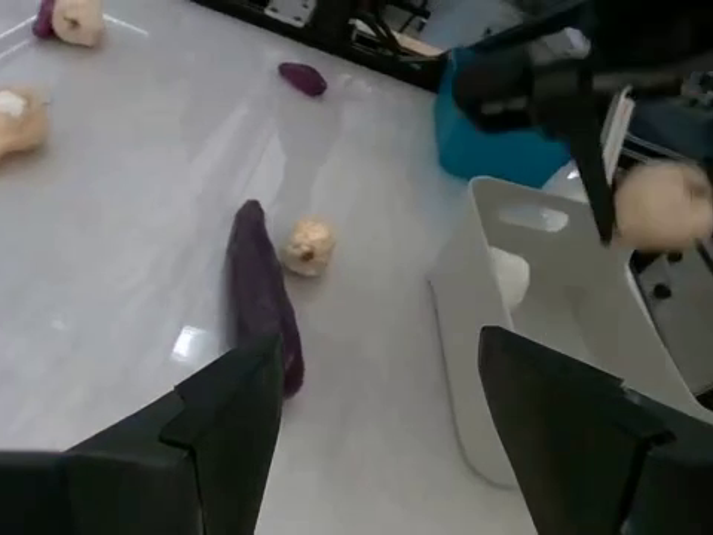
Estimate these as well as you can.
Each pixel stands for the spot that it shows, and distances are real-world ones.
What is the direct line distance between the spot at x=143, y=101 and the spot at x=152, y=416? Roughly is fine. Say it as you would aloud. four hundred fifteen millimetres
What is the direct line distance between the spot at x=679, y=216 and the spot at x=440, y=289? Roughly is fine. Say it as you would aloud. one hundred sixty-seven millimetres
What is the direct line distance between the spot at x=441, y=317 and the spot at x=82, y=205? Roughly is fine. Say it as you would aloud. two hundred fifty-five millimetres
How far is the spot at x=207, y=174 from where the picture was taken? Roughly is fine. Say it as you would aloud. three hundred seventy-four millimetres
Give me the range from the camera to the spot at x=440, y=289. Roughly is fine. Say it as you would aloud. three hundred fifty-six millimetres
